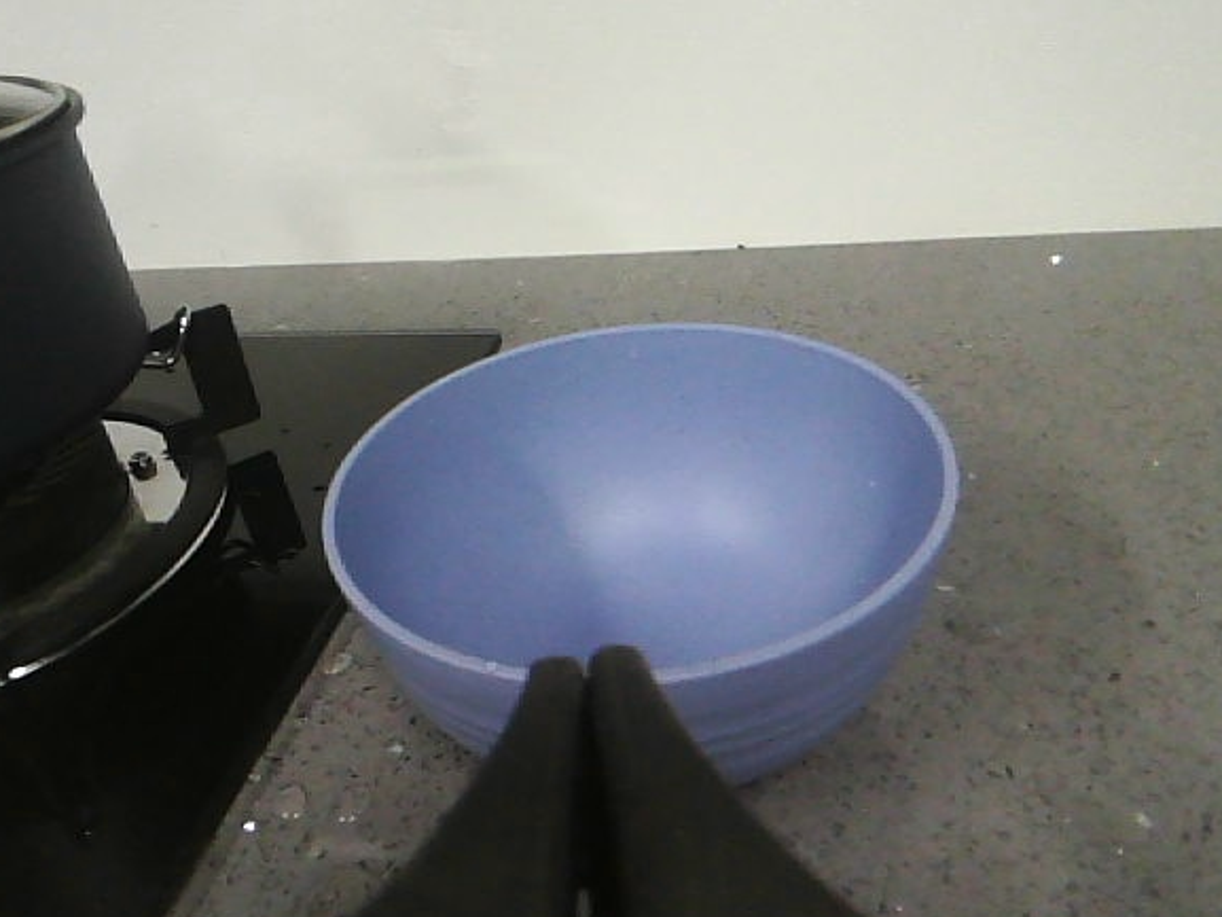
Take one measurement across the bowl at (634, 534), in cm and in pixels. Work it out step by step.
True size ≈ 13.5 cm
Edges: (326, 506), (930, 576)
Size in pixels = √((930 − 326)² + (576 − 506)²) = 608 px
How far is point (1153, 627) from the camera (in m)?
0.28
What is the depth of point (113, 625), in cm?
32.2
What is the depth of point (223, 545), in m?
0.36
